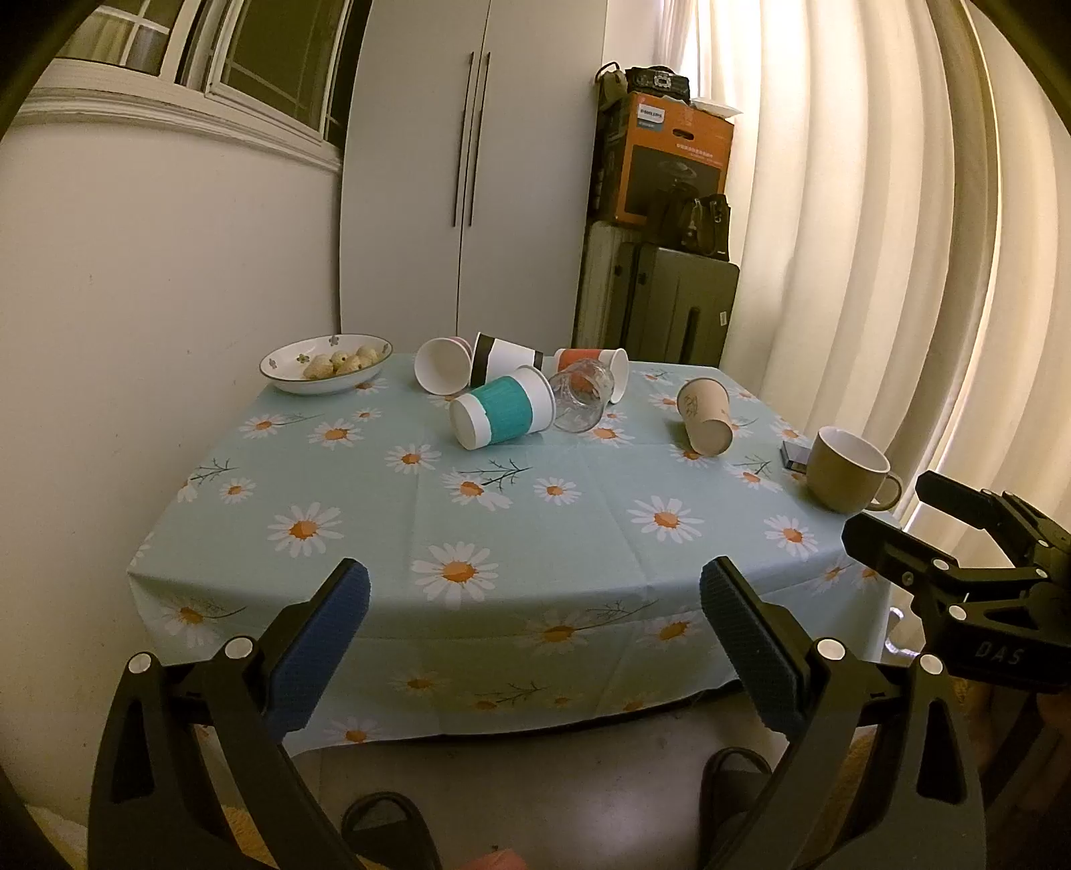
what sideways direction should the brown paper cup at column 701, row 400 move in to be centred in the image horizontally?
left
For the plate at column 284, row 367 to end up at the teal-banded paper cup at column 515, row 406, does it shift right or left?
right
Is the teal-banded paper cup at column 515, row 406 narrow enough relative to a 10 cm gripper opening? Write 1 for yes and 0 for no.
1
